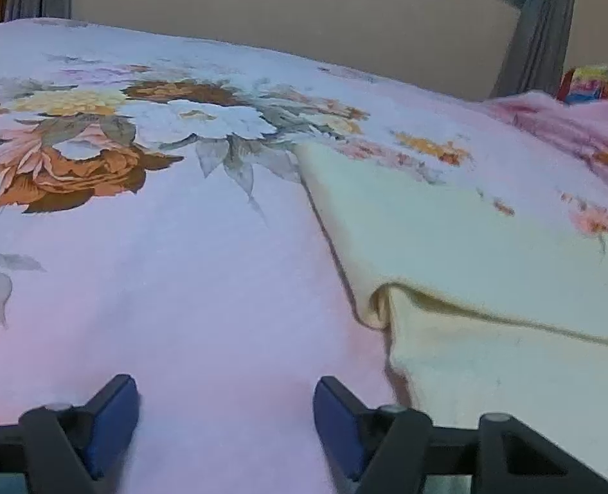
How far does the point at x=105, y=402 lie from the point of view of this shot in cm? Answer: 10.4
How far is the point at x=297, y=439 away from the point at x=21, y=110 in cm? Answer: 32.7
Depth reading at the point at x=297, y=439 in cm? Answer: 12.8
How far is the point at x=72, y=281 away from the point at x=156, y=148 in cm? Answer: 15.2
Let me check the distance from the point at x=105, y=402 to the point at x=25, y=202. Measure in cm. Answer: 14.3
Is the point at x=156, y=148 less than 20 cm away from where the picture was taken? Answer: No.
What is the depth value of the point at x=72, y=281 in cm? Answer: 16.2
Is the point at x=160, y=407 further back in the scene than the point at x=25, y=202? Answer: No.
